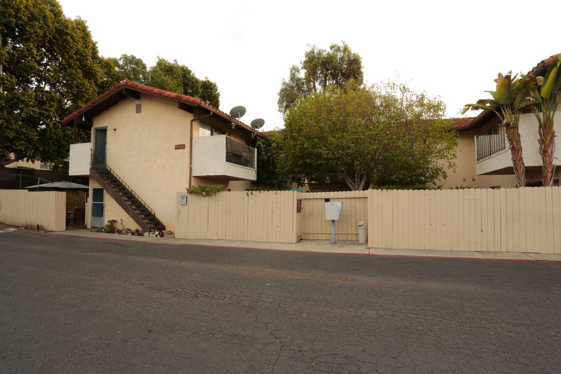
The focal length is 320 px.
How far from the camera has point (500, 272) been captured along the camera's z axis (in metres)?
6.76

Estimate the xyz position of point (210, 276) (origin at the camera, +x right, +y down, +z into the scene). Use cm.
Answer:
(-143, 183, 661)

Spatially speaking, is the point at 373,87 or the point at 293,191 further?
the point at 373,87

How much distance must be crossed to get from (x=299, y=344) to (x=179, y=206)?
11.1 meters

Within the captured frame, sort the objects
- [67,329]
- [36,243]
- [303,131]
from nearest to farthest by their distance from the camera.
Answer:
[67,329]
[36,243]
[303,131]

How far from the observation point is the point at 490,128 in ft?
53.0

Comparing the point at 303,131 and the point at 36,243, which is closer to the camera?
the point at 36,243

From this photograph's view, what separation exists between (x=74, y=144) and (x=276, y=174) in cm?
1076

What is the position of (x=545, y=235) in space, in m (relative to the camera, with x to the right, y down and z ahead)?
(7.62, 1.40, 9.17)

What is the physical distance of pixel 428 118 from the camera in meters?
15.5

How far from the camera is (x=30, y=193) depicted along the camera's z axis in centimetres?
1604

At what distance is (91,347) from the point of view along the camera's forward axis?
3353 millimetres

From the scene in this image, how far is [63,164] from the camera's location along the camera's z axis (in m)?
22.7

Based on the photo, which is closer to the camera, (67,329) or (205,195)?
(67,329)

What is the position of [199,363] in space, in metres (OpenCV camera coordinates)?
(-0.75, 1.63, 2.99)

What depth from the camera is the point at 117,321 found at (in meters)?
4.05

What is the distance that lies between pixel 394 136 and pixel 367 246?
6.65 m

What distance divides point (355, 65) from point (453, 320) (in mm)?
26155

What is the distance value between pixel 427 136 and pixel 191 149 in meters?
11.2

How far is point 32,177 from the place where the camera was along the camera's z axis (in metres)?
25.5

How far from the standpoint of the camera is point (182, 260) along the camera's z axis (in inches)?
331

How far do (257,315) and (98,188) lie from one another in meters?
15.6

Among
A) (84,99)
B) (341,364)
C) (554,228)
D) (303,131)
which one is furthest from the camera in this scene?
(84,99)
